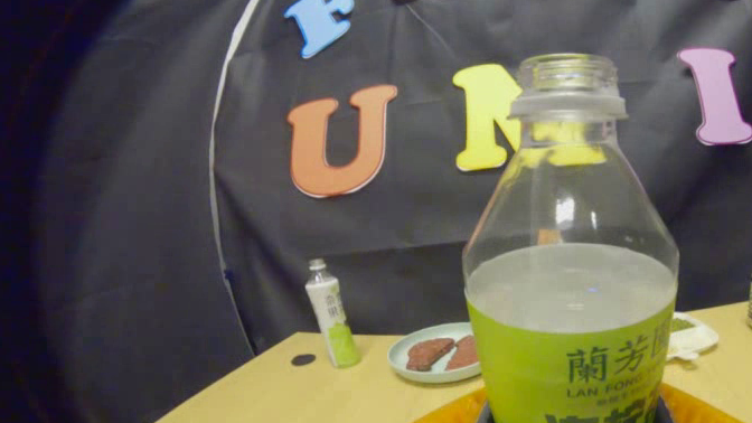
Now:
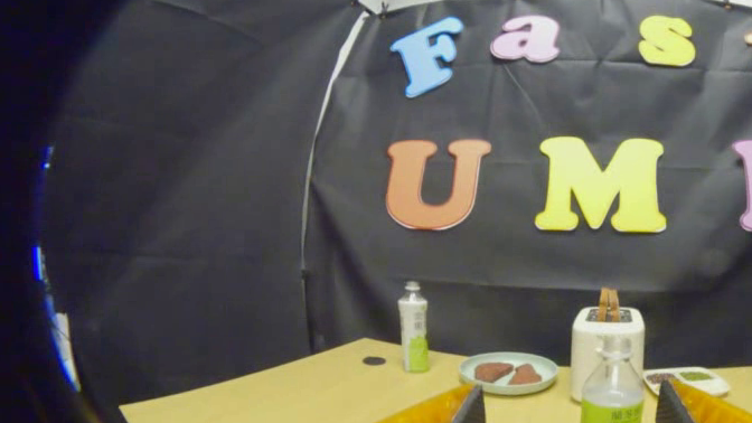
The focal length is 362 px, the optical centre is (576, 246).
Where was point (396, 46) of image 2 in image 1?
[291, 11]
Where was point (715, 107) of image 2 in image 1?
[652, 19]
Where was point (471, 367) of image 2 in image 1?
[404, 350]
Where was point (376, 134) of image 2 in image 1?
[274, 105]
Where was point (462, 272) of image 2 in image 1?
[383, 236]
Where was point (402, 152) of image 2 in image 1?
[302, 116]
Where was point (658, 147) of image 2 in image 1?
[590, 61]
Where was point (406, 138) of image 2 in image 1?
[305, 100]
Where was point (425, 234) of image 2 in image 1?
[336, 200]
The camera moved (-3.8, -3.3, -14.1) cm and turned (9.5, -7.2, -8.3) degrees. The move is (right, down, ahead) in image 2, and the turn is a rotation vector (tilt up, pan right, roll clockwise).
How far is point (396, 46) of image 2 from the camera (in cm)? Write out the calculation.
Same point in image 1: (291, 11)
Lens distortion: too large to triangulate
Depth ≈ 93.5 cm
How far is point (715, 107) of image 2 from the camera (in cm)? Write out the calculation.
Same point in image 1: (652, 19)
Lens distortion: too large to triangulate
Depth ≈ 90.1 cm
